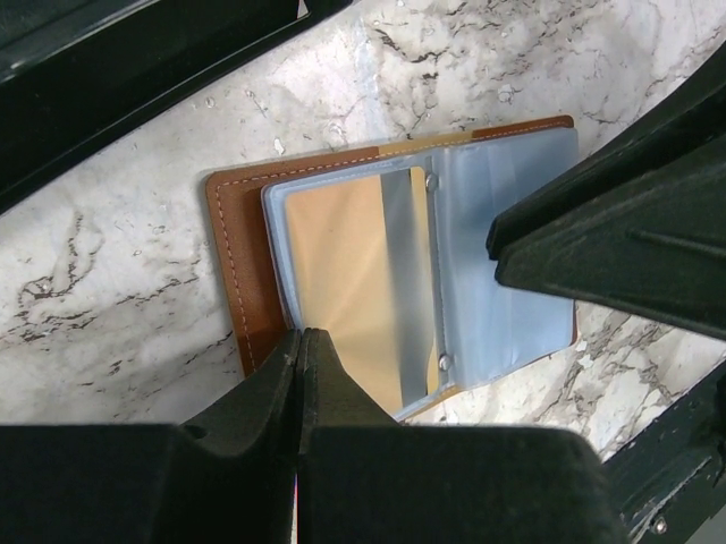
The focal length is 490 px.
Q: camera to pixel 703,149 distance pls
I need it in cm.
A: Around 12.8 cm
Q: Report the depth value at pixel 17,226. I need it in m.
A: Around 0.114 m
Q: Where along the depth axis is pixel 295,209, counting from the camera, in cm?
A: Around 14.3 cm
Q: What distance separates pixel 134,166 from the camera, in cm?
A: Around 12.7 cm
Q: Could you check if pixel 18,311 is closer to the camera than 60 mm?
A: No
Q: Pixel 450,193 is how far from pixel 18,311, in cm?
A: Around 13.5 cm
